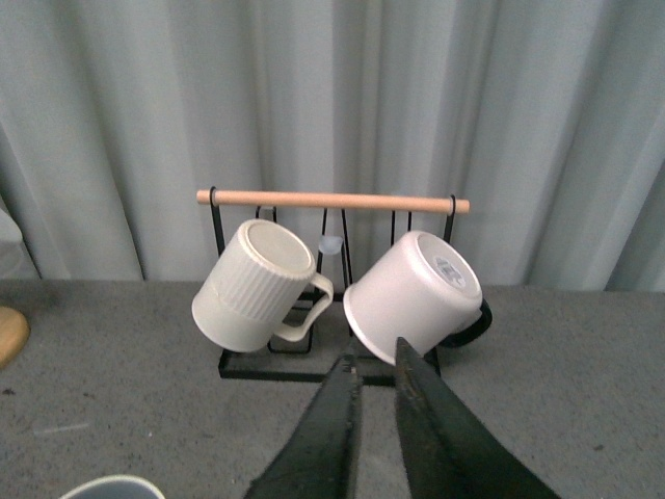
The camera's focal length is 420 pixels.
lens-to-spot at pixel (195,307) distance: 0.369 m.
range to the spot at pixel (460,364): 0.446 m.
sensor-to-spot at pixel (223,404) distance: 0.397 m.
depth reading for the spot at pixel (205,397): 0.404 m.
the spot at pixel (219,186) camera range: 0.490 m.
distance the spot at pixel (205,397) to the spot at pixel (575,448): 0.342 m.
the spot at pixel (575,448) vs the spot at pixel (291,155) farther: The spot at pixel (291,155).
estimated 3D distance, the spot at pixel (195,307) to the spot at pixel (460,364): 0.281 m.
